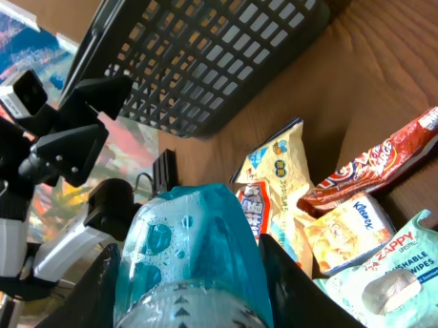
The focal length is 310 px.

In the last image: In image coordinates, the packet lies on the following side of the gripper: right.
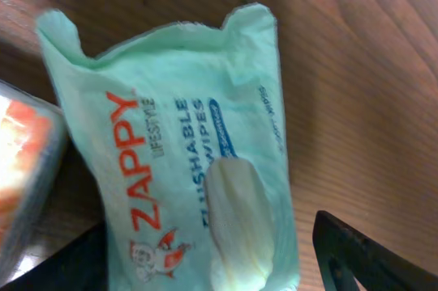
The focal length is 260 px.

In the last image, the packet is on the left.
